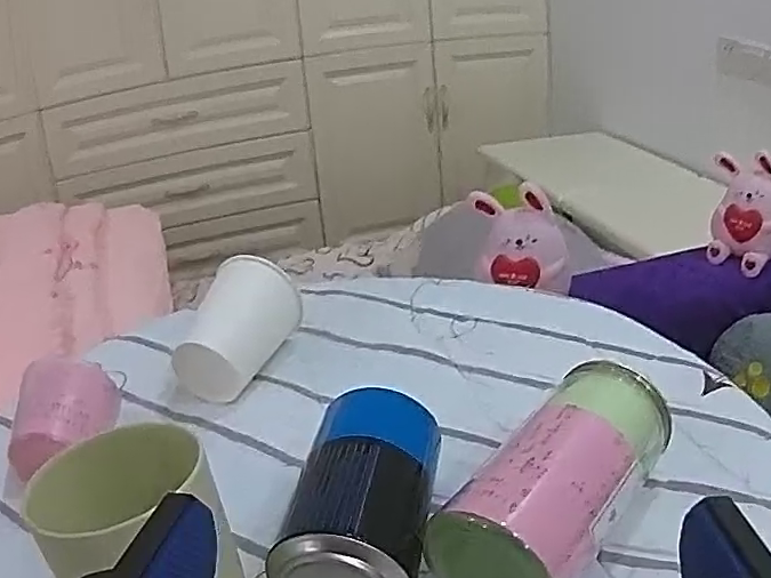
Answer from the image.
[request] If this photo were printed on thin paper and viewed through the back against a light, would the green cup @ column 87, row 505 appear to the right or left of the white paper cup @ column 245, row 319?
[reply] Right
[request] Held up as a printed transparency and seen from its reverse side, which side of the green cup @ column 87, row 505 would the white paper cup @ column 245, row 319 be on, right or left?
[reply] Left
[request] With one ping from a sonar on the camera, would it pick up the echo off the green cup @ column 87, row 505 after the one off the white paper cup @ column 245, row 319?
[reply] No
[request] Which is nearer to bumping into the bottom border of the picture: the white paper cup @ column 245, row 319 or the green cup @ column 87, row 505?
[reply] The green cup
